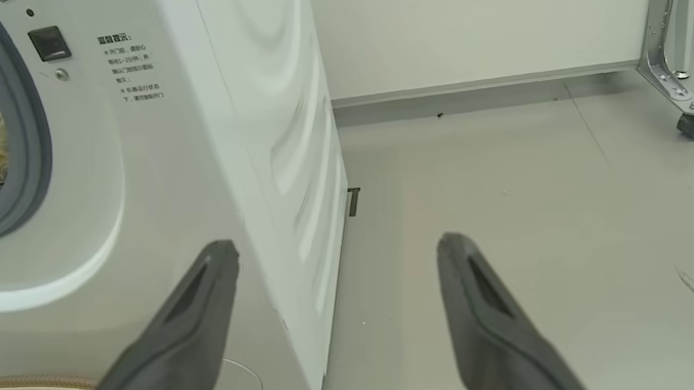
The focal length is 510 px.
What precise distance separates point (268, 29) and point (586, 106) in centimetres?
75.4

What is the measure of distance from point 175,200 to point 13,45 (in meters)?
0.155

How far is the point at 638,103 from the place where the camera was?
988 millimetres

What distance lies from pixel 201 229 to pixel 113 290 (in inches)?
5.20

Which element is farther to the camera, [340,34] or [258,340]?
[340,34]

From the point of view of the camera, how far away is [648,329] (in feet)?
2.027

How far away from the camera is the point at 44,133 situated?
388 mm

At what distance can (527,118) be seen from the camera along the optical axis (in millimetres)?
1009

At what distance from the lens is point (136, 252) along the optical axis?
1.423ft

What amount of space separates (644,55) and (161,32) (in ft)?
3.208

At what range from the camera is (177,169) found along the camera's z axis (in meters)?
0.373

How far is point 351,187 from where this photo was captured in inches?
36.58

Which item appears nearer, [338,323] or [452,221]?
[338,323]

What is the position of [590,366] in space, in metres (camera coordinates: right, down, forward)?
(0.283, 0.201, 0.593)

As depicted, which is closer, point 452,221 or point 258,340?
point 258,340

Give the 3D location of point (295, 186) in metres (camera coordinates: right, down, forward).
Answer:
(-0.058, -0.009, 0.553)

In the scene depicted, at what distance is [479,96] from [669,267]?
54.1 cm

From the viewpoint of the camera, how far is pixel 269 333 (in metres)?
0.493

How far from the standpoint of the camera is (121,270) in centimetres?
45.0

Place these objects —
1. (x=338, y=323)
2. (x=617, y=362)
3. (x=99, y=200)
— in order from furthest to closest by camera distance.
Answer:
(x=338, y=323) → (x=617, y=362) → (x=99, y=200)

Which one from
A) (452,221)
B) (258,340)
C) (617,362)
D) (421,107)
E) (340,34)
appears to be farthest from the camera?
(421,107)

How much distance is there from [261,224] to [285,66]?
0.671 feet

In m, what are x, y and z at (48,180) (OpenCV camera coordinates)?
(-0.252, -0.012, 0.420)
